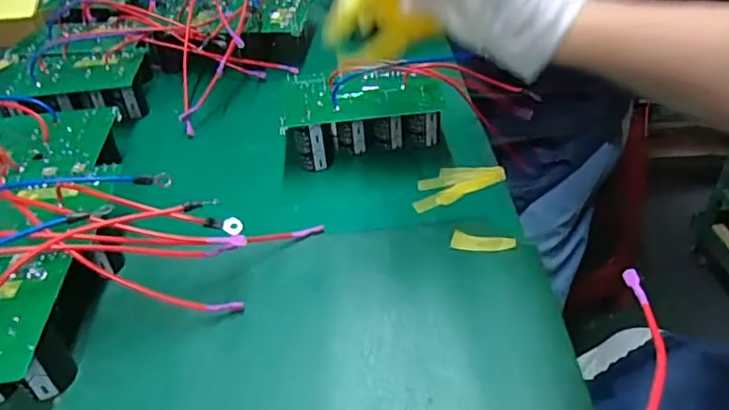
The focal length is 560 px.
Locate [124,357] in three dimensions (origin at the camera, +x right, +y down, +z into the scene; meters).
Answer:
(-0.164, 0.105, 0.384)

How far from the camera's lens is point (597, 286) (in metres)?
1.220

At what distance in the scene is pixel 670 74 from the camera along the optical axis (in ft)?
1.241

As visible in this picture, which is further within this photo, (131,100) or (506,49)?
(131,100)

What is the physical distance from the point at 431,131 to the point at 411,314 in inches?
8.76

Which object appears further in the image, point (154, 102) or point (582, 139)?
point (582, 139)

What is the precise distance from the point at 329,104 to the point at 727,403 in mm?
431

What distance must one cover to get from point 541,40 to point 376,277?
21.5 cm

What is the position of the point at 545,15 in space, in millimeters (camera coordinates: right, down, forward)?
(130, -136, 402)

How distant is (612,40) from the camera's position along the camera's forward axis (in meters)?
0.389

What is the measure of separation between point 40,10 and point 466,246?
0.738m

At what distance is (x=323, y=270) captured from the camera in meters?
0.443

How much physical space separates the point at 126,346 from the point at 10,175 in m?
0.199

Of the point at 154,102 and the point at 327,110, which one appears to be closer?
the point at 327,110

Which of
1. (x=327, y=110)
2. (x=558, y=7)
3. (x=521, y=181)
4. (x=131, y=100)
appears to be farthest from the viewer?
(x=521, y=181)

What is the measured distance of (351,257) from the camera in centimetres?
45.2

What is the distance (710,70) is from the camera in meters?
0.366

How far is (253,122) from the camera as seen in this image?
0.637 m

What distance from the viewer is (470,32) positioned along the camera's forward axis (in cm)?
42.0

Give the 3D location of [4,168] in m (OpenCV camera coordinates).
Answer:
(-0.303, -0.030, 0.472)

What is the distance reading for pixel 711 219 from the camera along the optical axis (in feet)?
4.068

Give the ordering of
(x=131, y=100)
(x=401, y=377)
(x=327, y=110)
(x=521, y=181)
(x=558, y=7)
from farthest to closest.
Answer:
1. (x=521, y=181)
2. (x=131, y=100)
3. (x=327, y=110)
4. (x=558, y=7)
5. (x=401, y=377)

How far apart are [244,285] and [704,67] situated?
35.6 centimetres
